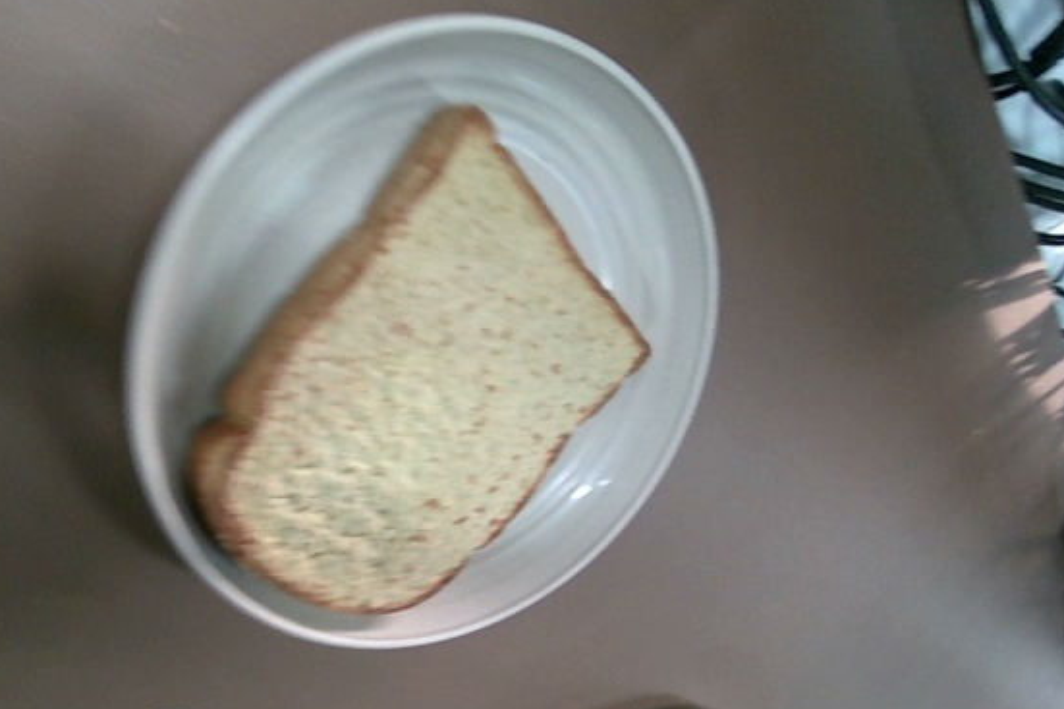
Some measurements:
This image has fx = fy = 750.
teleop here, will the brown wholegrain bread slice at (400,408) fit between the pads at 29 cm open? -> yes
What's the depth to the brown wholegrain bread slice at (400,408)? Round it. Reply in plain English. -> The brown wholegrain bread slice at (400,408) sits about 24 cm away.
